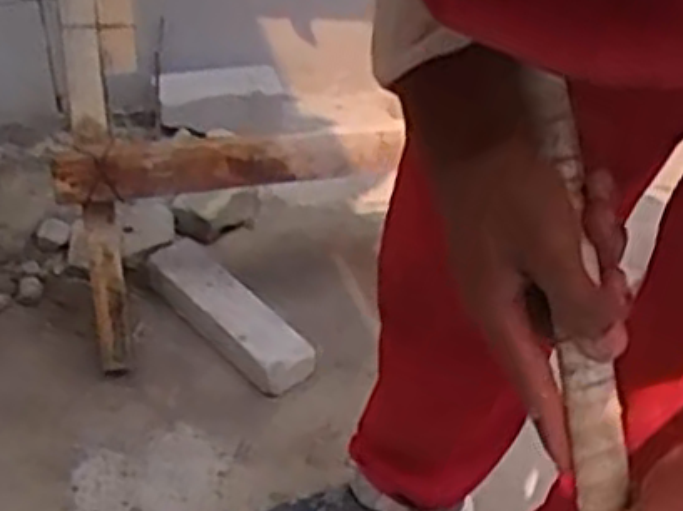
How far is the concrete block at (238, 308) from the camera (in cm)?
141.4
